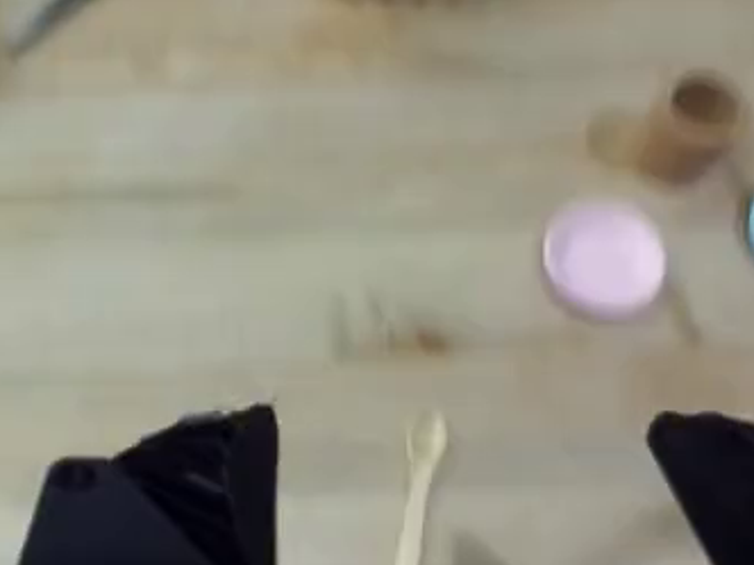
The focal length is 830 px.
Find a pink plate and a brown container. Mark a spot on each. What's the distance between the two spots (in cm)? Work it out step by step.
Pink plate: at (605, 262), depth ≈ 54.6 cm
Brown container: at (696, 123), depth ≈ 56.1 cm
Difference across the image ≈ 11.7 cm
Depth difference = 56.1 - 54.6 = 1.5 cm
Straight-line distance = √(difference across the image² + depth difference²) = √(11.7² + 1.5²) = 11.8 cm
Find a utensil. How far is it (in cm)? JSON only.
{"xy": [419, 498], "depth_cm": 49.6}
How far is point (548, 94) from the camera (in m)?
0.597
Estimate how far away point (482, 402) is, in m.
0.517
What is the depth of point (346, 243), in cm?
55.4
